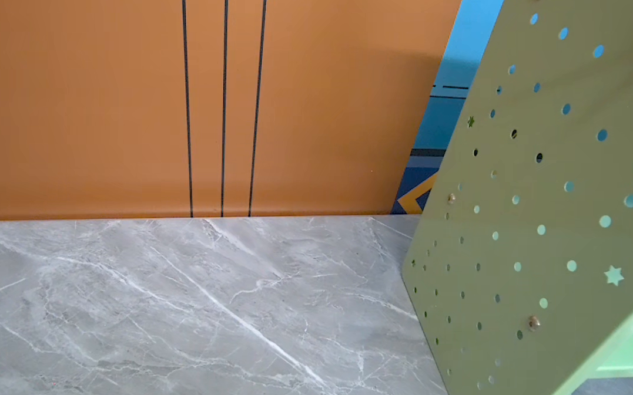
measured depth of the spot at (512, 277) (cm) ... 27
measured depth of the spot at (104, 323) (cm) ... 33
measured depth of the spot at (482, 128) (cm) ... 31
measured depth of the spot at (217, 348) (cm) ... 33
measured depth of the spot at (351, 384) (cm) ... 33
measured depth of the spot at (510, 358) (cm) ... 27
